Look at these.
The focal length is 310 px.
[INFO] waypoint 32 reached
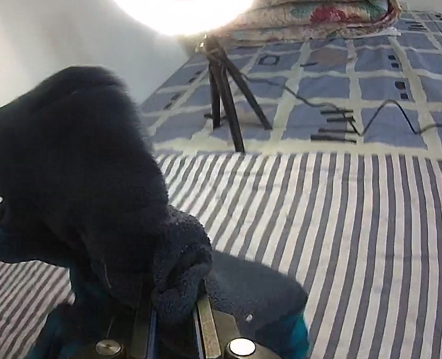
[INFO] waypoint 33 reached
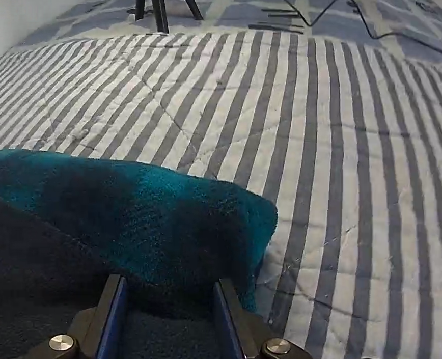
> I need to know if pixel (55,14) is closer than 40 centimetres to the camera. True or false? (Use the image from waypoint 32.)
False.
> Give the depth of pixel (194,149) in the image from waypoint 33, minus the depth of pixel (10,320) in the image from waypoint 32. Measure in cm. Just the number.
-10.8
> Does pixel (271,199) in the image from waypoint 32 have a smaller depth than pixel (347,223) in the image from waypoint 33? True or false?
False.
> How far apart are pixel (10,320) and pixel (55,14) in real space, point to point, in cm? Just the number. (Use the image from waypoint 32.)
68.1
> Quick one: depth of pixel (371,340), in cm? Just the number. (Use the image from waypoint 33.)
14.8
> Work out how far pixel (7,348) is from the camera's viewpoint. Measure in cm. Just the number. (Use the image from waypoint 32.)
33.5
